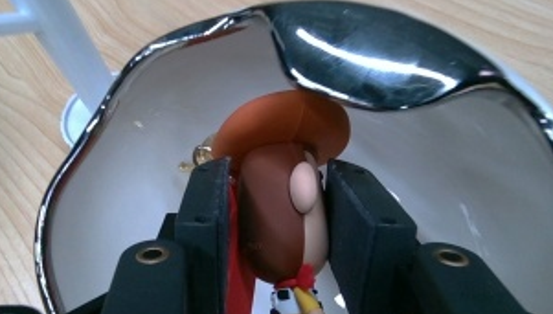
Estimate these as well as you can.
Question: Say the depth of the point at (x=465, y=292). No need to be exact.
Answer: 0.06 m or so.

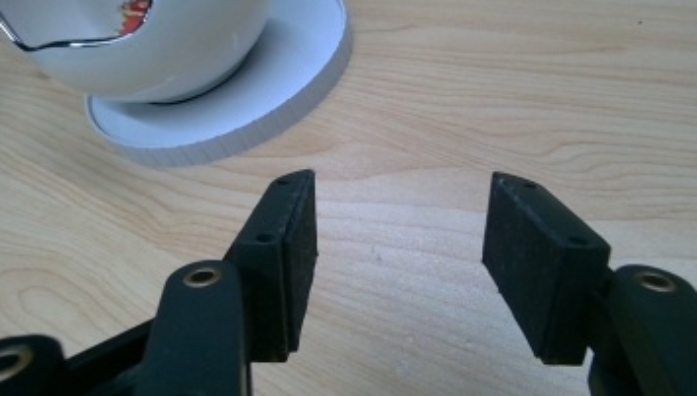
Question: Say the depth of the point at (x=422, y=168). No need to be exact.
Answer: 0.19 m or so.

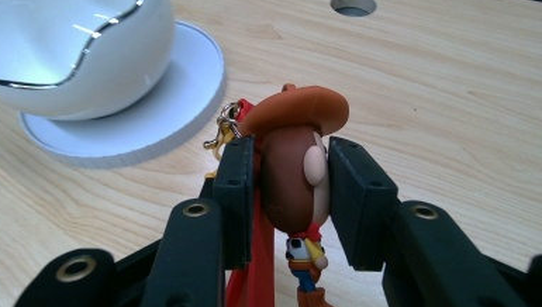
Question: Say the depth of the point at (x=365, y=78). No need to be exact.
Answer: 0.27 m or so.

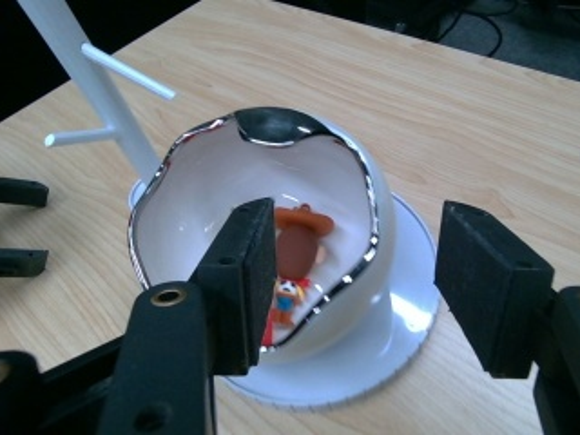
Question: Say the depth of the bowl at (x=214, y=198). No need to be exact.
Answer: 0.26 m or so.

